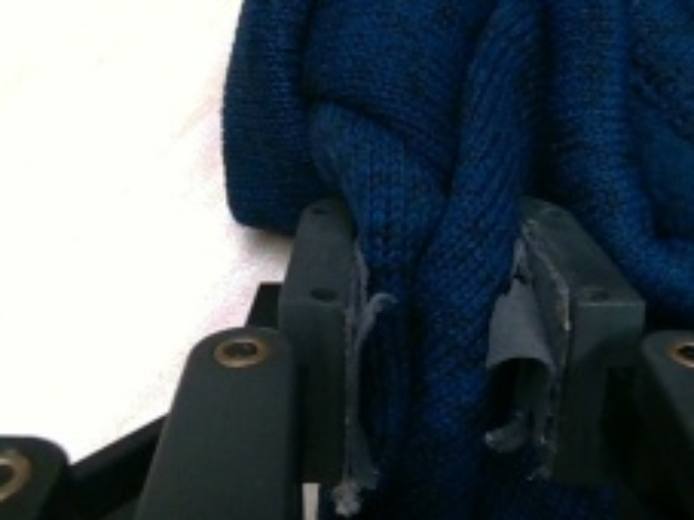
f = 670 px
Depth to the surface at (527, 481), please. (in millimetres) Answer in a sentence.
Answer: The depth is 84 mm.
Is the surface at (65, 218) farther from the camera than the surface at (539, 50)?
Answer: yes
Compute the depth of the surface at (129, 457) in camera coordinates. (in millimetres) Answer in a sentence.
Answer: The depth is 69 mm.
what's the real distance the surface at (454, 457) to the surface at (65, 218)
(in millimetres) Tell me briefly.
Answer: About 85 mm.
